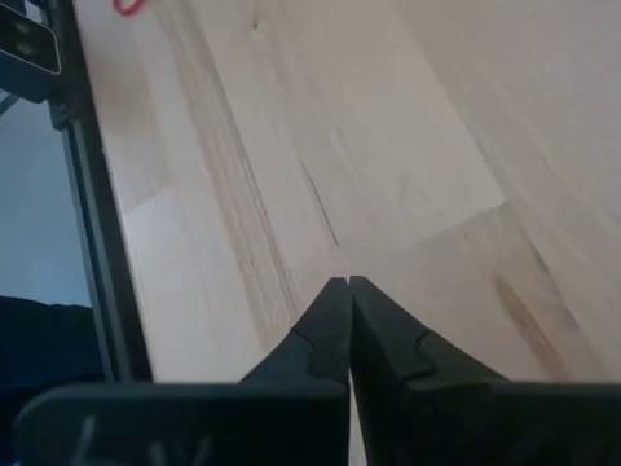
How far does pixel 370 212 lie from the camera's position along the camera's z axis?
0.581ft

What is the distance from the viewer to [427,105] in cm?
17.4

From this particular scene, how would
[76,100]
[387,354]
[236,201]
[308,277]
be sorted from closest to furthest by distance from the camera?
[387,354]
[308,277]
[236,201]
[76,100]

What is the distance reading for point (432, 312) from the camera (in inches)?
6.30

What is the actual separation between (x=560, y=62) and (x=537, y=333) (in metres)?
0.098

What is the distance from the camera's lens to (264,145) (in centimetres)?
20.6

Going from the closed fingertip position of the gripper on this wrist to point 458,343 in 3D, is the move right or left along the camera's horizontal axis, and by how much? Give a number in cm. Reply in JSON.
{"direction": "right", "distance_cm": 4.5}

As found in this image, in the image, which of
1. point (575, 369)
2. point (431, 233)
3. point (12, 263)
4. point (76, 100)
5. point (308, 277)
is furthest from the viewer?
point (12, 263)

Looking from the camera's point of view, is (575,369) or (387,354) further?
(575,369)

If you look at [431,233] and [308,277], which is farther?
[308,277]

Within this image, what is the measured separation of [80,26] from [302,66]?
0.193 m

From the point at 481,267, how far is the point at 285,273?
83mm

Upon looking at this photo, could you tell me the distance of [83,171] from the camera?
0.260 m

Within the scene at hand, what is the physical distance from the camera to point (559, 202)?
14.7 cm

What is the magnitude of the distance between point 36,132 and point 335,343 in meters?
2.050

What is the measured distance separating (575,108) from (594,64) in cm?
1.7

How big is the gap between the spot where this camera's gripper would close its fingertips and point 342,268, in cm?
7.0

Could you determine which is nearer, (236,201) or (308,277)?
(308,277)

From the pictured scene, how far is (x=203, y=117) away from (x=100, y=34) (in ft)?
0.406

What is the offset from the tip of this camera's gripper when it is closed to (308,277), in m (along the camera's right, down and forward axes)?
(-0.010, 0.001, 0.076)

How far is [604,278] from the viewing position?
13.8cm

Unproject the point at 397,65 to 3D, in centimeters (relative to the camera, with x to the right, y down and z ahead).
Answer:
(3.8, -7.3, 18.2)

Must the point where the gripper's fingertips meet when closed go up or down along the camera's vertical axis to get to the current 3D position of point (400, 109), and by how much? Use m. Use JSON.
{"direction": "up", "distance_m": 0.071}

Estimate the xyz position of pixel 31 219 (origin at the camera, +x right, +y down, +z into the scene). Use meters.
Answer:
(-1.109, -0.054, 1.653)

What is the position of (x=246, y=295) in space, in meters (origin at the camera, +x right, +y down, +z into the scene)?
(-0.030, 0.029, 0.198)

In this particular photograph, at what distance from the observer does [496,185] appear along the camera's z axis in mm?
157

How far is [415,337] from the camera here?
73 millimetres
